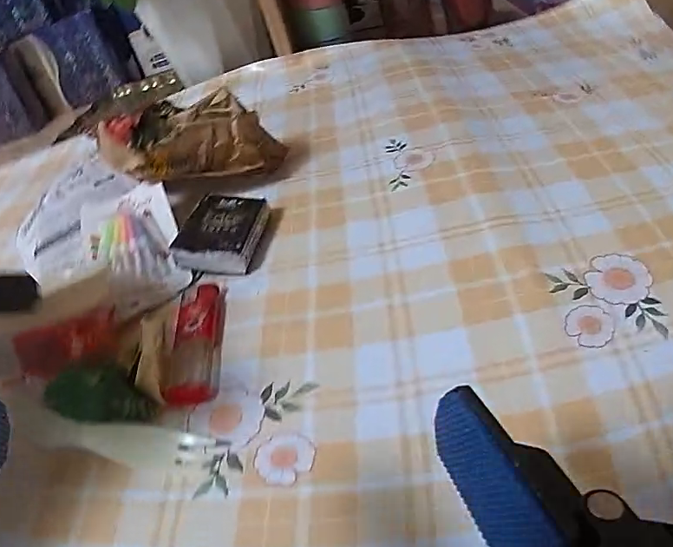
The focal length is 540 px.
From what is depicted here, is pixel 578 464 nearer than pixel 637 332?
Yes

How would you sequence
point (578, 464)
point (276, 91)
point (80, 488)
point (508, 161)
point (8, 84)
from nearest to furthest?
point (578, 464) < point (80, 488) < point (508, 161) < point (276, 91) < point (8, 84)

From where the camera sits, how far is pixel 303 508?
202mm

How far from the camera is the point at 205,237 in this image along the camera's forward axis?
0.331m

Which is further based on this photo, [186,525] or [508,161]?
[508,161]

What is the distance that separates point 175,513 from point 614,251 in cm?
26.0

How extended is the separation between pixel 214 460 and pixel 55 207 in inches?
10.39

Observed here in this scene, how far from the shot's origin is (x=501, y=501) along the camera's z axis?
0.088 metres

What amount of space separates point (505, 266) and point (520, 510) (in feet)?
0.708

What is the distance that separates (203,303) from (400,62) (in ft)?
1.202

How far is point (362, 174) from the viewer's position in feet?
1.278

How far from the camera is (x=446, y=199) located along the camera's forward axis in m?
0.341

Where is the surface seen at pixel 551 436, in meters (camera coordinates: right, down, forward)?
(0.092, 0.067, 0.204)

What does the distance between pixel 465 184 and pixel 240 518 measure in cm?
24.8

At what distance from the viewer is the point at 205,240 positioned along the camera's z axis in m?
0.328

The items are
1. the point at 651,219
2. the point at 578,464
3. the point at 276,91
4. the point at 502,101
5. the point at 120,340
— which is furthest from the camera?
the point at 276,91

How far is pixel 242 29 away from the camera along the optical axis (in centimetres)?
61.2

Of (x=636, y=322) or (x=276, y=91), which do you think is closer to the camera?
(x=636, y=322)

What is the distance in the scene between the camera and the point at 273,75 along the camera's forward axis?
588mm

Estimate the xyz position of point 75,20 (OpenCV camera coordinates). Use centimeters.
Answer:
(-41.3, -41.8, 72.8)

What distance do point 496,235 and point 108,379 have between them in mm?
224

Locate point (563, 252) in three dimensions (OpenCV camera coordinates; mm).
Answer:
(129, -10, 282)

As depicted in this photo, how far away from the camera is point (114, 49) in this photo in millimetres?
794
